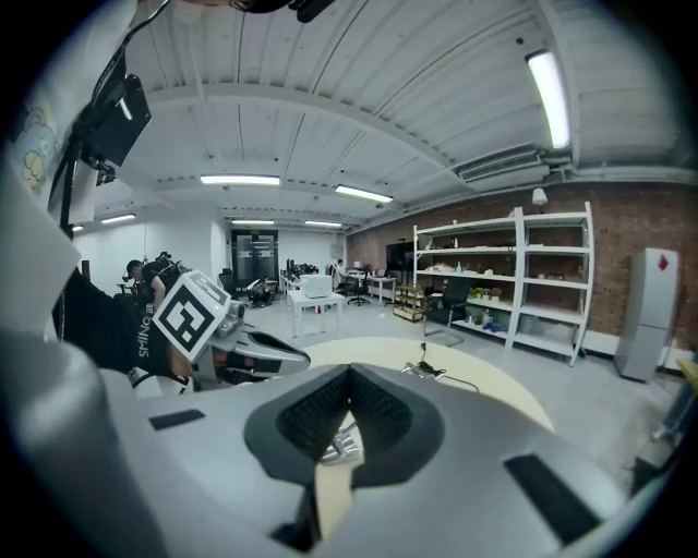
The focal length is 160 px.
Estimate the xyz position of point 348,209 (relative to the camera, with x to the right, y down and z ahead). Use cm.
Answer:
(-8.5, -213.7, 468.4)

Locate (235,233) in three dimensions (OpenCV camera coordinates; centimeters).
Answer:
(-403.0, -163.8, 488.0)

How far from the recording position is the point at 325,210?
474.1cm

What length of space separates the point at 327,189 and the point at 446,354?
3639mm

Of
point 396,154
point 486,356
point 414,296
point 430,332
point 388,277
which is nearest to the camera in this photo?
point 486,356

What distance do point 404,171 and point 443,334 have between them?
9.706 feet

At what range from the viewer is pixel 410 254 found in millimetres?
3810

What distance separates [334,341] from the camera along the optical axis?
33.33 inches

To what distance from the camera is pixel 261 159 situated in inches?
80.89

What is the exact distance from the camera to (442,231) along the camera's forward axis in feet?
9.294

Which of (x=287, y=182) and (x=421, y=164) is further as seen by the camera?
(x=287, y=182)

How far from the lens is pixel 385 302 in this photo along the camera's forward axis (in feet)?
15.159

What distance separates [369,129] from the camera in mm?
1425

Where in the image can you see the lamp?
[343, 445]

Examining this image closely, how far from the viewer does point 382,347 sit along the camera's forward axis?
0.791m

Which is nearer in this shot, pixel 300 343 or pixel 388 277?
pixel 300 343

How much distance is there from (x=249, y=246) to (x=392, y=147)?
5.253 metres

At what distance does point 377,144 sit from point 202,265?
173.22 inches
